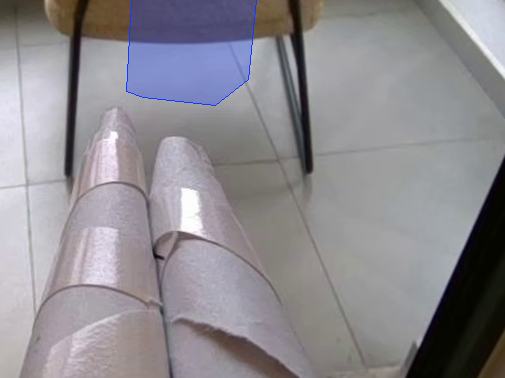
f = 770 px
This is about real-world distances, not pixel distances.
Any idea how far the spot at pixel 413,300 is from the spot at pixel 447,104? About 0.65 m.
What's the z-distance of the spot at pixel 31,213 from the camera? About 1.62 m.
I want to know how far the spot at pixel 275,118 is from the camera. About 1.95 m.
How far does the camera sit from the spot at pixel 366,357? About 1.47 m.
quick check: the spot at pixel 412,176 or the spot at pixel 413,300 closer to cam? The spot at pixel 413,300.
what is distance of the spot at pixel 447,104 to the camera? About 2.04 m.
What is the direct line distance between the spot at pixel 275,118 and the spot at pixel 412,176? About 0.35 m.
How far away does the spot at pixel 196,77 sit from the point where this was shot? About 2.04 m.
